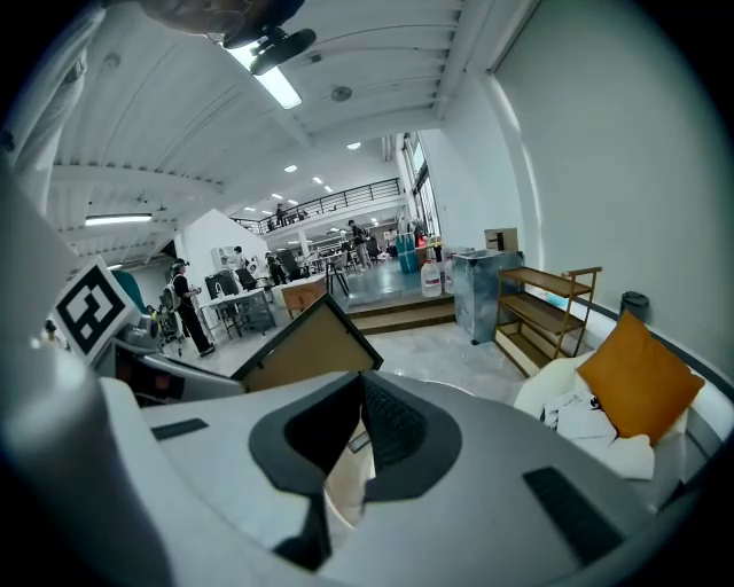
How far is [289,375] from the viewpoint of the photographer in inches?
7.58

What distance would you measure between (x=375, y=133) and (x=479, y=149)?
1.39 metres

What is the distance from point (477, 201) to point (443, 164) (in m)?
1.10

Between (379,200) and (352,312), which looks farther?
(379,200)

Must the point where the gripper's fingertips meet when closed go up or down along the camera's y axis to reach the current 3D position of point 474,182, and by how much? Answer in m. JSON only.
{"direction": "up", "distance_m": 1.292}

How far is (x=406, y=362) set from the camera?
4.732 ft

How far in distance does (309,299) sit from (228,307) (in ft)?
6.09

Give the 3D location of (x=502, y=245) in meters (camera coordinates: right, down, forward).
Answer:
(1.285, -0.409, 1.358)

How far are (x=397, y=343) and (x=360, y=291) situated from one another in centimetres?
152.6

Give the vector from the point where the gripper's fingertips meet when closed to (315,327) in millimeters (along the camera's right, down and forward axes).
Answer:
(-62, 0, 125)

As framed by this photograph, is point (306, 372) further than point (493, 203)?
No

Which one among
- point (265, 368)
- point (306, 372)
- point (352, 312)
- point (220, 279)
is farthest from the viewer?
point (220, 279)

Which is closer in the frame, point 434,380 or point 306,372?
point 306,372

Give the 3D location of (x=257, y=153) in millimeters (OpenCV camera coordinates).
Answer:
(-1598, -2010, 1908)

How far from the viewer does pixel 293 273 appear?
3.64m

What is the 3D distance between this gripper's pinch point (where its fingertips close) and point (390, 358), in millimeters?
1589

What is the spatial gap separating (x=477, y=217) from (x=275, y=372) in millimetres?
2387

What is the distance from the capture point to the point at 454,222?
2.54 m

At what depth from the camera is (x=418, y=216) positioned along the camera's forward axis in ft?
17.02

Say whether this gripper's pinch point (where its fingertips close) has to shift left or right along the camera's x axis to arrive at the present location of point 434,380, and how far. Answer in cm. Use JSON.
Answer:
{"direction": "right", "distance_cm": 51.8}

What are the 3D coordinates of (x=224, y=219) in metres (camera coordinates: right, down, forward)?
(-4.433, -2.185, 4.313)

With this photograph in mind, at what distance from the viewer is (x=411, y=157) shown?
4553 mm

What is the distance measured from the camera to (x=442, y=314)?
1936mm

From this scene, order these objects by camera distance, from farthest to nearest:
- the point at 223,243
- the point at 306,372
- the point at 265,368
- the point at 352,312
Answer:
the point at 223,243 > the point at 352,312 > the point at 306,372 > the point at 265,368

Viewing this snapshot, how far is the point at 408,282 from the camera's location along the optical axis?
295.6 cm

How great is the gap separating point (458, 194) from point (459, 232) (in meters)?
0.59

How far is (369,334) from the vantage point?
206.7cm
